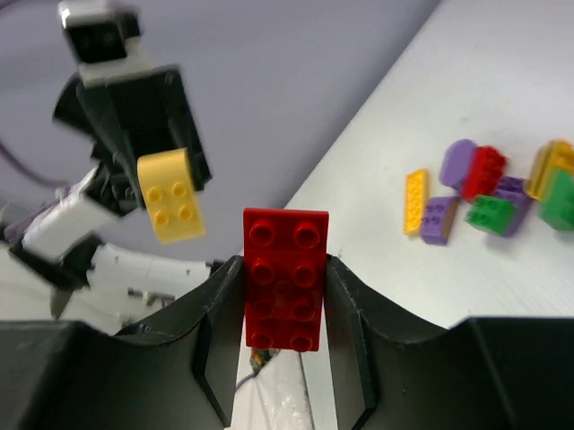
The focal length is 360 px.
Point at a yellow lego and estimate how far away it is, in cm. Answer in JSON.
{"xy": [164, 176], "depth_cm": 22.6}
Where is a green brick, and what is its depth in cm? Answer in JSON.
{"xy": [491, 214], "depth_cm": 33.8}
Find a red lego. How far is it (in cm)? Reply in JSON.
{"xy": [285, 241], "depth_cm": 13.2}
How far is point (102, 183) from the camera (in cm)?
40.2
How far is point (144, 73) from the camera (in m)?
0.280
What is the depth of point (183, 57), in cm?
68.3
